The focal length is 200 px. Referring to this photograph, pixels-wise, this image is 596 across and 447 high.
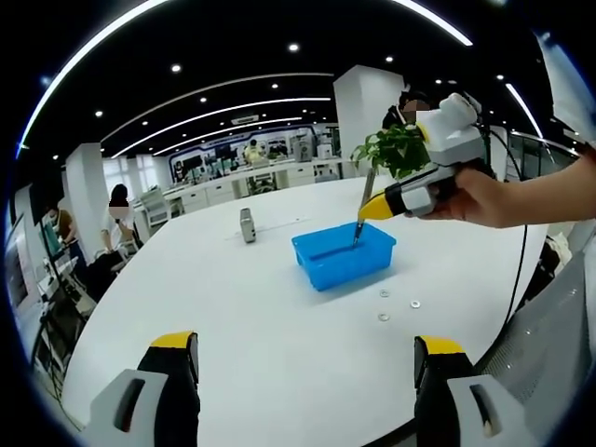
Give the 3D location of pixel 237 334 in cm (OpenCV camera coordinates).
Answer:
(-10.4, 13.4, 24.7)

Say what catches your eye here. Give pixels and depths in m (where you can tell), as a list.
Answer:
- tweezers [358, 234]
- container [344, 260]: 0.302 m
- plant [396, 150]: 0.598 m

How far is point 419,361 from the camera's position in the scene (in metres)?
0.08

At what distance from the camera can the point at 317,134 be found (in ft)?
16.52

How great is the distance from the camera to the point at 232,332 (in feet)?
0.82

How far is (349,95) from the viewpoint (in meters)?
2.65

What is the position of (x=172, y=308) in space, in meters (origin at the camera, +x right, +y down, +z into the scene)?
(-0.266, 0.130, 0.295)

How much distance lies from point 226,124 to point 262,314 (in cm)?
595.4

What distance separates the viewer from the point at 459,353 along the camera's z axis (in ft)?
0.21

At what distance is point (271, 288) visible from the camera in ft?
1.11

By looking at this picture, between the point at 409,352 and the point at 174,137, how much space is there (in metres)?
6.78

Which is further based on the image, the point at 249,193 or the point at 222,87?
the point at 249,193

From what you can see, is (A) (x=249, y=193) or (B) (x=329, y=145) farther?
(A) (x=249, y=193)

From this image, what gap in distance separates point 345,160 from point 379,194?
114.83 inches

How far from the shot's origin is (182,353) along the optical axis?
65mm

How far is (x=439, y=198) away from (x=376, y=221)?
36.9 cm

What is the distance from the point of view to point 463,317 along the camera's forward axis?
0.21 m

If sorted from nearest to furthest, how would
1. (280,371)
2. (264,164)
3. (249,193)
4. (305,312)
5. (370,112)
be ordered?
1. (280,371)
2. (305,312)
3. (370,112)
4. (264,164)
5. (249,193)
